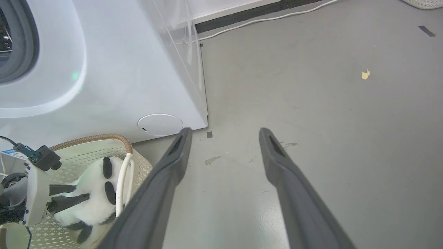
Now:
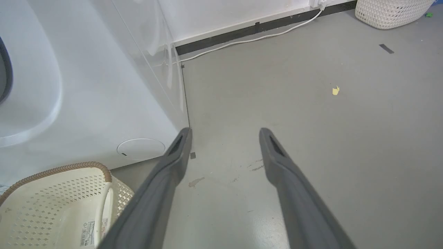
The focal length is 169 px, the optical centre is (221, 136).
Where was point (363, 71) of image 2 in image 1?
[397, 54]
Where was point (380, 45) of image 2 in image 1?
[419, 26]
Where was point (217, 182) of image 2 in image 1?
[232, 162]
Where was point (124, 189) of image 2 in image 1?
[144, 162]
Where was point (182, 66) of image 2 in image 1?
[200, 45]
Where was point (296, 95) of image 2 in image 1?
[321, 77]
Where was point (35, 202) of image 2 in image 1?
[62, 169]
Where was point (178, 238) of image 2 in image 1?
[192, 211]
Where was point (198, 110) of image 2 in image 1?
[216, 90]
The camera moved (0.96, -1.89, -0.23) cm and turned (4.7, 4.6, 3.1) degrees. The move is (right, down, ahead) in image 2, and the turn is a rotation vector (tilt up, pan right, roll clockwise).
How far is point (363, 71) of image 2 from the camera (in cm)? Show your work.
Match in image 1: (397, 54)
Lens distortion: too large to triangulate
Depth by eye: about 64.5 cm
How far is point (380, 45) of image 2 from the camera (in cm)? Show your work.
Match in image 1: (419, 26)
Lens distortion: too large to triangulate
Depth by eye: about 70.8 cm
